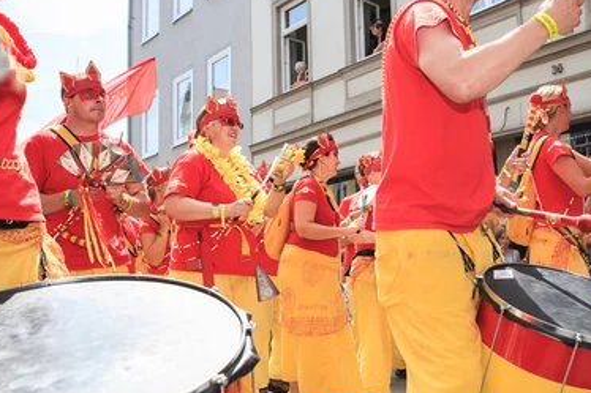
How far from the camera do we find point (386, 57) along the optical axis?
2280 millimetres

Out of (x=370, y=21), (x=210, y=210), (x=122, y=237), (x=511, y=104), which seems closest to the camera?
(x=210, y=210)

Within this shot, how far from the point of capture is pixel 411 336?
204cm

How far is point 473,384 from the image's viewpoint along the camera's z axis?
1.96m

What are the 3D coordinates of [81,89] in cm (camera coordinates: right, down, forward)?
(-126, -63, 386)

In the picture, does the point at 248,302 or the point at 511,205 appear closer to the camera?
the point at 511,205

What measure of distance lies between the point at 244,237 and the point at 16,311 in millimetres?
2460

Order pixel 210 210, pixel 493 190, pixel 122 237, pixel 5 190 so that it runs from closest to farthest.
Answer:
pixel 5 190, pixel 493 190, pixel 210 210, pixel 122 237

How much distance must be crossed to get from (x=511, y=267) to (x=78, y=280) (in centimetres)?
158

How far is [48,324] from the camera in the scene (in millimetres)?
1447

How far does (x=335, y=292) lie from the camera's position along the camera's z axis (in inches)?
181

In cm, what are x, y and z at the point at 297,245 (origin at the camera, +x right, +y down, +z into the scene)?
(2, 36, 466)

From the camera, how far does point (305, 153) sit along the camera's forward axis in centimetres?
477

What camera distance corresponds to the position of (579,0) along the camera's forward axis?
1.98 metres

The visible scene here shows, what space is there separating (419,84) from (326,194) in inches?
105

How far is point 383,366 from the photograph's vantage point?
4980 millimetres

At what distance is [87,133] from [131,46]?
18946 mm

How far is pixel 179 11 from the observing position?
63.3ft

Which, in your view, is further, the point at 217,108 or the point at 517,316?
the point at 217,108

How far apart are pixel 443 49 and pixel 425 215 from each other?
539mm

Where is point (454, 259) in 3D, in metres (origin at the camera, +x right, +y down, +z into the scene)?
(0.54, 0.21, 2.07)

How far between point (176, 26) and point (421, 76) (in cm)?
1823

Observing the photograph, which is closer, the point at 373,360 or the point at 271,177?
the point at 271,177
